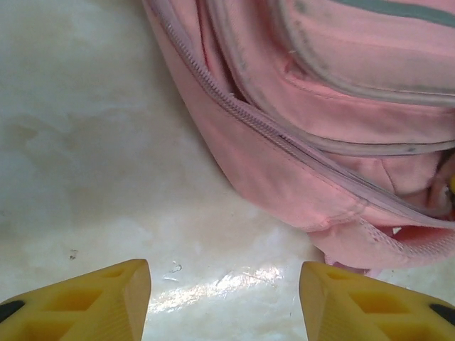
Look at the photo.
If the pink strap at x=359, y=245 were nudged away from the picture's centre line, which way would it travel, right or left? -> Right
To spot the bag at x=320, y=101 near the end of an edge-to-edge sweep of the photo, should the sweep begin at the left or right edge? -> Left
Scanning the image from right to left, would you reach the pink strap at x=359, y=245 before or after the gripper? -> Before
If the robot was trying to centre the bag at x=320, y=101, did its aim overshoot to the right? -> No
